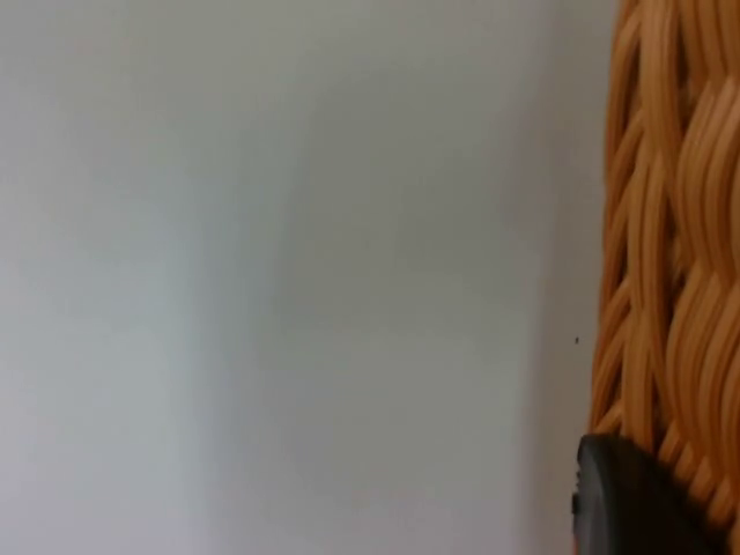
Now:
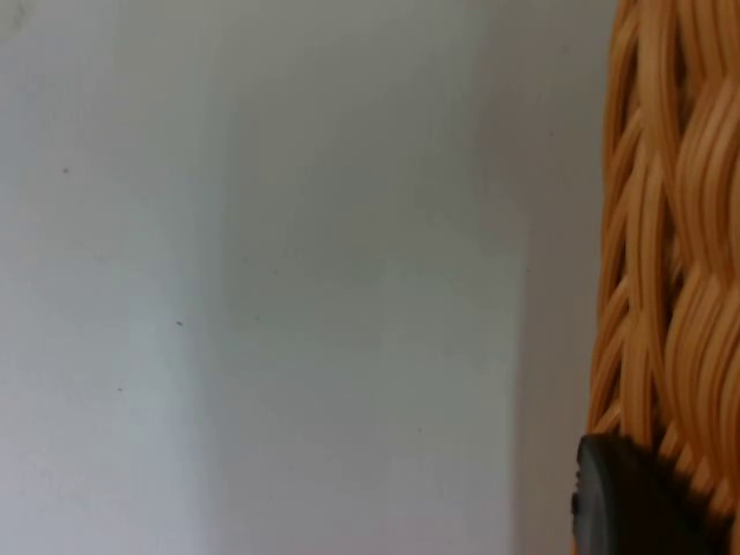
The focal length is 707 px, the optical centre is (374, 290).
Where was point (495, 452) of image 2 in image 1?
[571, 149]
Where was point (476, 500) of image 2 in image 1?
[544, 197]
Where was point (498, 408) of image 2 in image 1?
[583, 99]
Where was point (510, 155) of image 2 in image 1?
out of view
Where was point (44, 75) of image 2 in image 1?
out of view
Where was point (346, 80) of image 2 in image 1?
out of view
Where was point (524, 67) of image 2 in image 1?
out of view
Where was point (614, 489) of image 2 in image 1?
on the gripper
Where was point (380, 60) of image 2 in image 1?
out of view
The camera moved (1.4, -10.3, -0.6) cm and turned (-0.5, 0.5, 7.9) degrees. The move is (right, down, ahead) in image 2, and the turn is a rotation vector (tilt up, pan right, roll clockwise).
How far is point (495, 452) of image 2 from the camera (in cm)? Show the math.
In image 1: (571, 149)
Lens distortion: small
With the camera's turn undone = (571, 149) rotated by (0.5, -0.5, -7.9) degrees = (543, 118)
Parallax in y = 118 - 452 = -334 px
Pixels from centre = 118 - 290 = -172 px
Depth = (focal length × move down - pixels from centre × move ahead) / parallax = (707 × (-10.3) - (-172) × (-0.6)) / (-334) = (-7282.1 - 103.2) / (-334) = -7385.3 / (-334) = 22.1 cm
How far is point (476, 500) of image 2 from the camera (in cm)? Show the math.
In image 1: (544, 197)
Lens distortion: small
With the camera's turn undone = (544, 197) rotated by (0.5, -0.5, -7.9) degrees = (523, 169)
Parallax in y = 169 - 500 = -331 px
Pixels from centre = 169 - 290 = -121 px
Depth = (focal length × move down - pixels from centre × move ahead) / parallax = (707 × (-10.3) - (-121) × (-0.6)) / (-331) = (-7282.1 - 72.6) / (-331) = -7354.7 / (-331) = 22.2 cm
